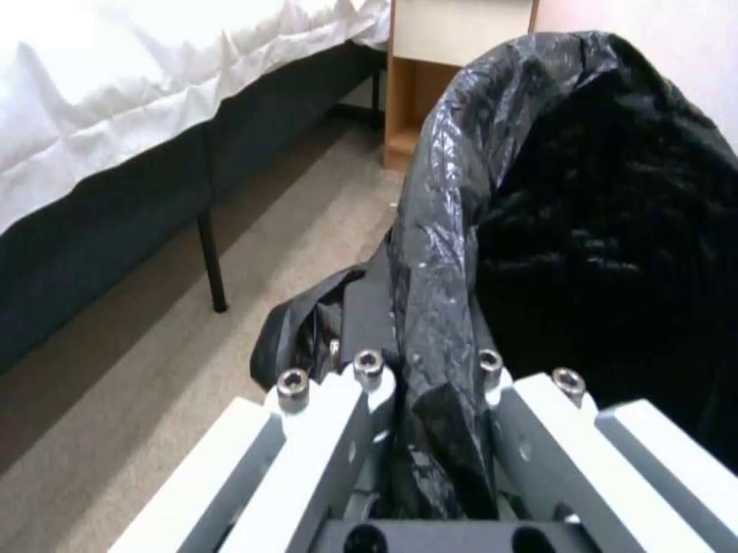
The z-distance from the camera to the point at (x=282, y=197) is 110.2 cm.
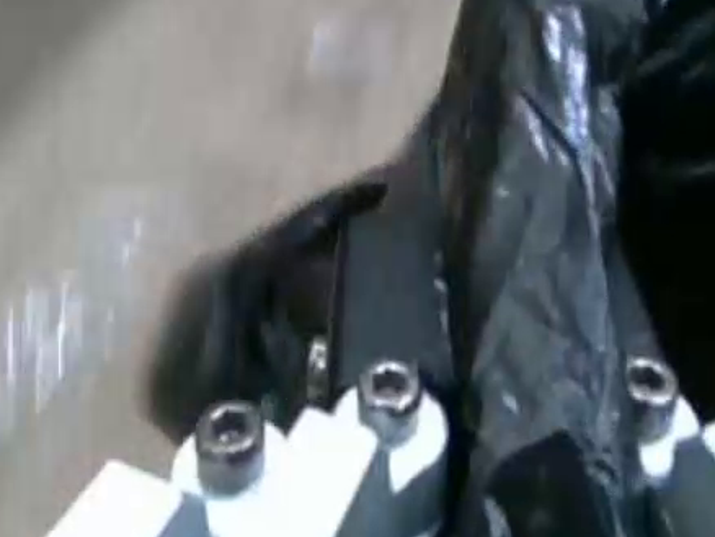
The z-distance from the camera to the point at (x=124, y=66) is 54.7 cm.
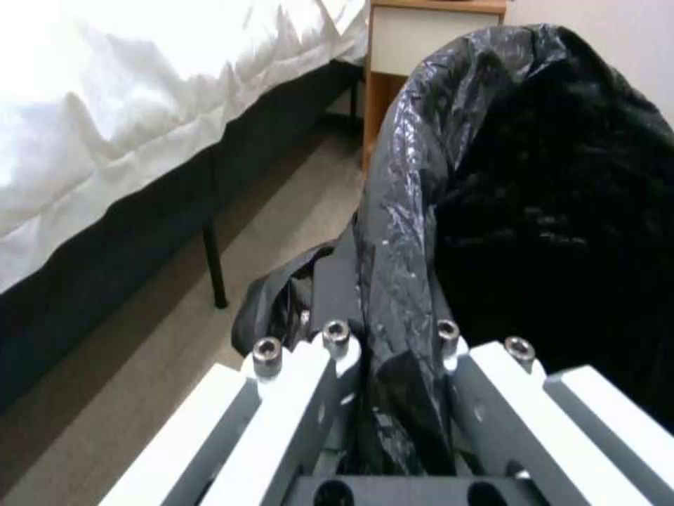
The z-distance from the camera to the point at (x=389, y=252) is 10.1 cm.
